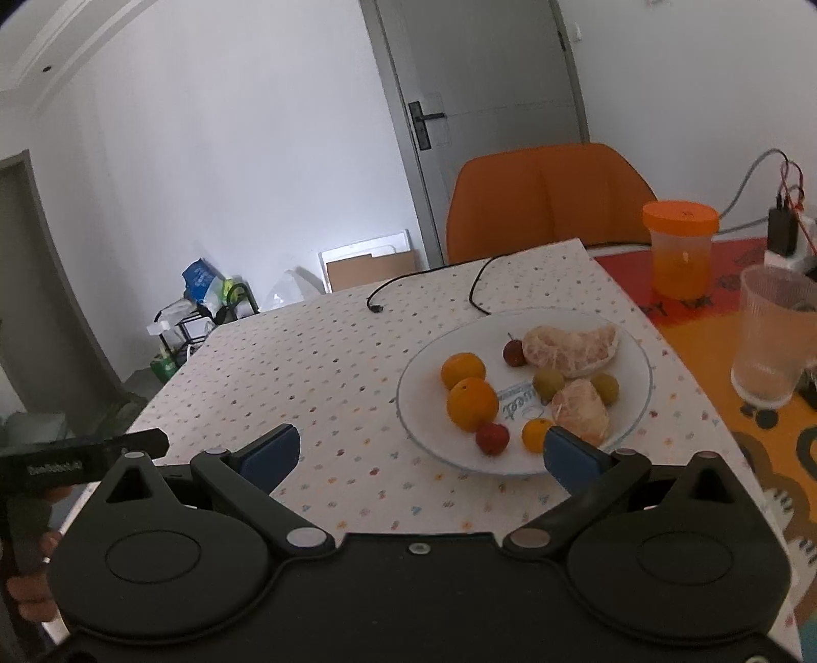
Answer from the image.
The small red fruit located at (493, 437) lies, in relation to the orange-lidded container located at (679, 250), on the left side of it in the image.
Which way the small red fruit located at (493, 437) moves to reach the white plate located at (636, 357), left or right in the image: right.
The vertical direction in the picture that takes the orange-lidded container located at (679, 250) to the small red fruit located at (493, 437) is down.
